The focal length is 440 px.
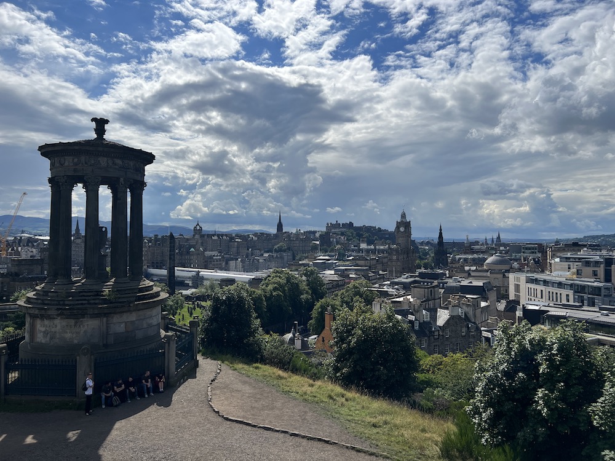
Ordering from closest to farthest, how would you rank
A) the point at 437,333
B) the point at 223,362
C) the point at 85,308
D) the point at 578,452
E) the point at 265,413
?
the point at 578,452
the point at 265,413
the point at 85,308
the point at 223,362
the point at 437,333

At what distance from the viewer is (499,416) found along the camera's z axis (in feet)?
45.2

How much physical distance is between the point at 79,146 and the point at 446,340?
43.5 meters

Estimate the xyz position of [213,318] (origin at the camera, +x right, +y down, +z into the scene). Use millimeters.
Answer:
(-6941, 6443, 32031)

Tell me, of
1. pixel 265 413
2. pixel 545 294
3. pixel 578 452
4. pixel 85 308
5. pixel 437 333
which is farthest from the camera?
pixel 545 294

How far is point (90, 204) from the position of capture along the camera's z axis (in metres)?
22.6

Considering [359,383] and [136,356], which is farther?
[359,383]

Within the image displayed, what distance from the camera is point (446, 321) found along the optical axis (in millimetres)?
51375

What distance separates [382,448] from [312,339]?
150 feet

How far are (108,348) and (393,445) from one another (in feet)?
44.1

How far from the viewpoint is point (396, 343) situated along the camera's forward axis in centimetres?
2675

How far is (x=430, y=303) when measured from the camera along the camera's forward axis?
62.7 metres

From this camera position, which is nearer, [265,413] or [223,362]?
[265,413]

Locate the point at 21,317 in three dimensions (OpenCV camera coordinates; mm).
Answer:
(-23409, 7116, 35625)

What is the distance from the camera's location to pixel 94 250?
73.8 feet

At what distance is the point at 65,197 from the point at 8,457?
13.4 meters

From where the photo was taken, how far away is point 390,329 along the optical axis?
2688cm

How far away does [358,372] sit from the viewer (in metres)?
25.9

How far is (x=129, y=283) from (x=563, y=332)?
62.9 feet

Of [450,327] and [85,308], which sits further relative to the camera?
[450,327]

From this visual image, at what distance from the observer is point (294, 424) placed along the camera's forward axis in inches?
615

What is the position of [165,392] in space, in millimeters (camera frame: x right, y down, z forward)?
(-6194, 7050, 18953)

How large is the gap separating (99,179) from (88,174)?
559mm
